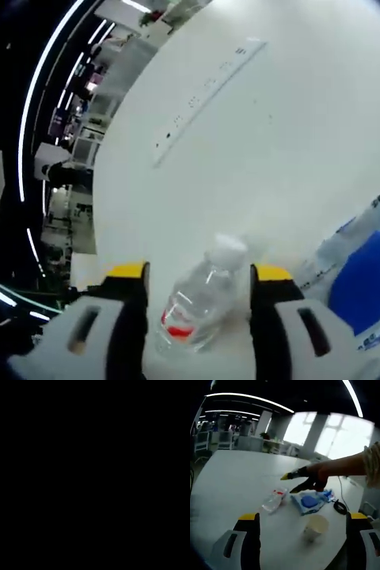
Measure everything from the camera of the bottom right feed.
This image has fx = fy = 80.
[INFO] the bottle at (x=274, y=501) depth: 11.9 inches
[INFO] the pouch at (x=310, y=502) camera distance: 15.9 inches
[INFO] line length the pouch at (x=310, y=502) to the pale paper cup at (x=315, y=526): 8.5 inches
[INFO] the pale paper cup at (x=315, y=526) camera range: 7.6 inches
